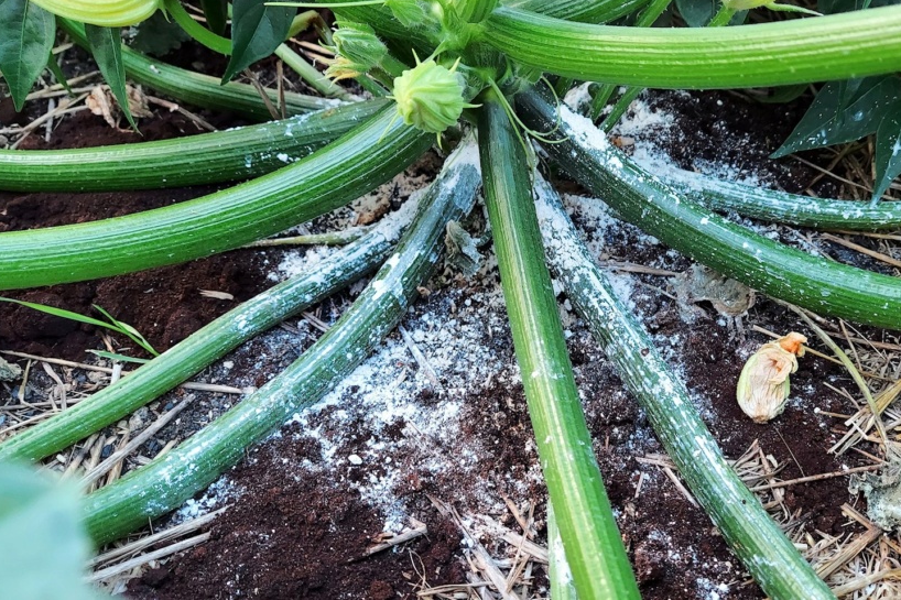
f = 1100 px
In the real world, the longest dimension of the wilted flower at (x=769, y=377) is about 2.6 inches.
The estimated width of the wilted flower at (x=769, y=377) is 1.4 inches.
The range from the camera to the green flower bud at (x=430, y=96) is 24.4 inches.
In this image, the depth of the wilted flower at (x=769, y=377) is roughly 30.3 inches.
A grasp on the green flower bud at (x=430, y=96) requires a jaw opening of about 1.5 inches.
From the viewpoint of this photo, the thick green stalk at (x=297, y=377) is 29.6 inches away.
The width across the thick green stalk at (x=297, y=377) works out to 1.1 inches.
